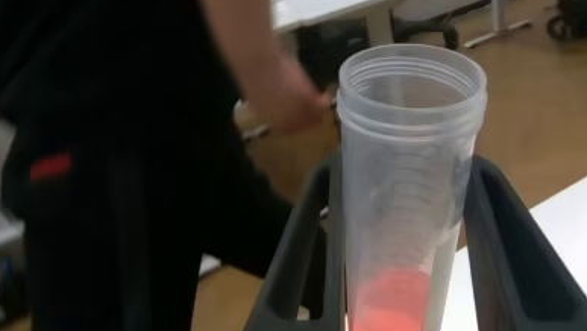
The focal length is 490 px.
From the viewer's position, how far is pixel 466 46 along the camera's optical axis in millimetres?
3000

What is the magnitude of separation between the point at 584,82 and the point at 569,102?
23.0 cm

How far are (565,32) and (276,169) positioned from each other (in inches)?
77.29

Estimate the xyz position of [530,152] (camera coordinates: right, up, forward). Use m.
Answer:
(0.923, 0.052, 1.807)

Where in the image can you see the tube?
(398, 266)

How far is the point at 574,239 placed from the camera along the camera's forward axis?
0.384 meters

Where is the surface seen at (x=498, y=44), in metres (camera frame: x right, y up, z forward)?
(1.274, 0.751, 2.930)

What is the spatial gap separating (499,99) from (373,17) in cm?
99.8

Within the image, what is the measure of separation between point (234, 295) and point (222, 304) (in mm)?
46

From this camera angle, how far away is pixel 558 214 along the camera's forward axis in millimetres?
415

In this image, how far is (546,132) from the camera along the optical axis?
1.896 meters

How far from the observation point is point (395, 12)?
136.55 inches

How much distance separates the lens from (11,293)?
1.711 m

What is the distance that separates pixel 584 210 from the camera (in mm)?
411

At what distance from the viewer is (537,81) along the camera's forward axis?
2349 mm
